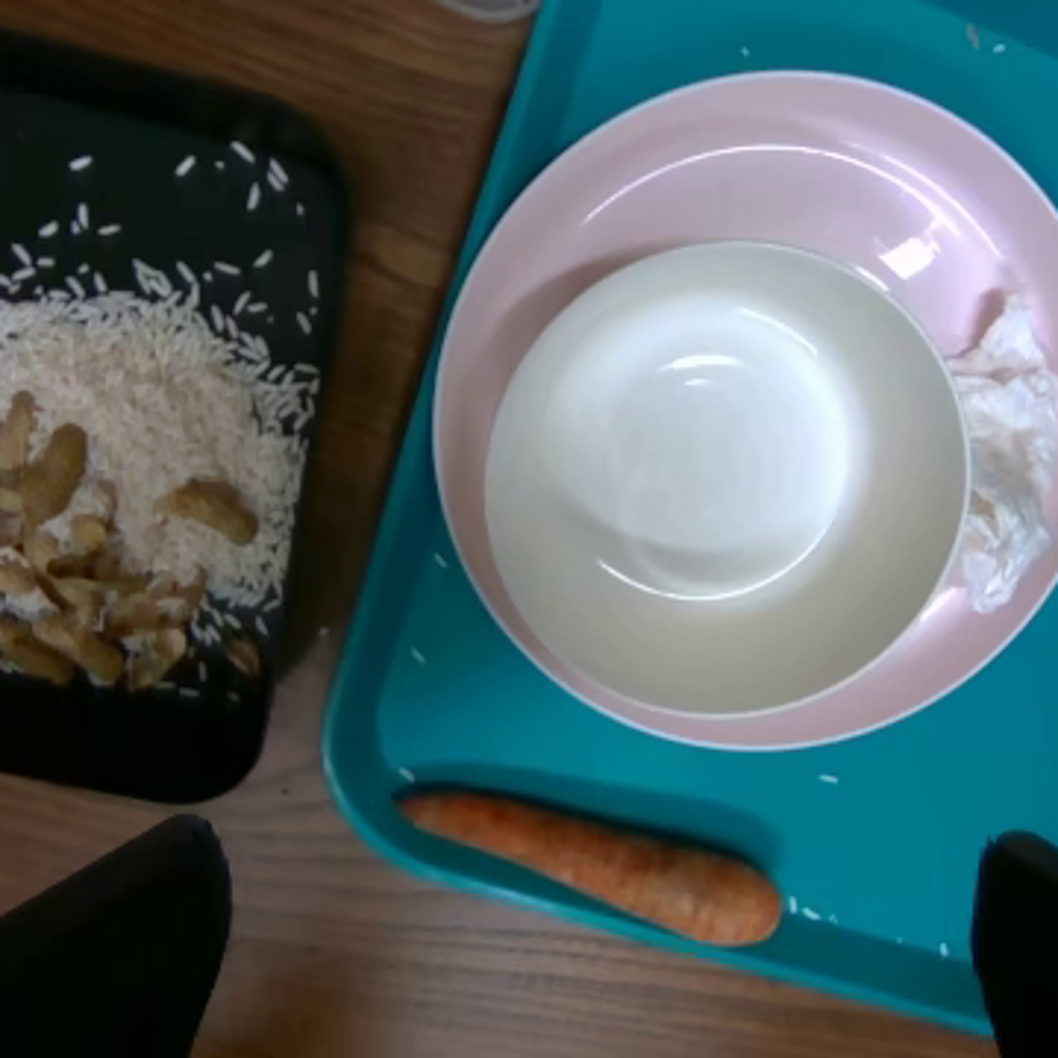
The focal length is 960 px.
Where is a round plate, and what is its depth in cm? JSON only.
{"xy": [815, 163], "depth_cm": 25.5}
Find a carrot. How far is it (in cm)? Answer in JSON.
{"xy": [671, 883], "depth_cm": 29.3}
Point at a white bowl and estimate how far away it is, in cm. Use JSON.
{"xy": [730, 454], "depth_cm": 27.7}
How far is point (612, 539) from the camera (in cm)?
28.2
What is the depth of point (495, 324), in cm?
25.6
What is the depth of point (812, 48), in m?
0.256
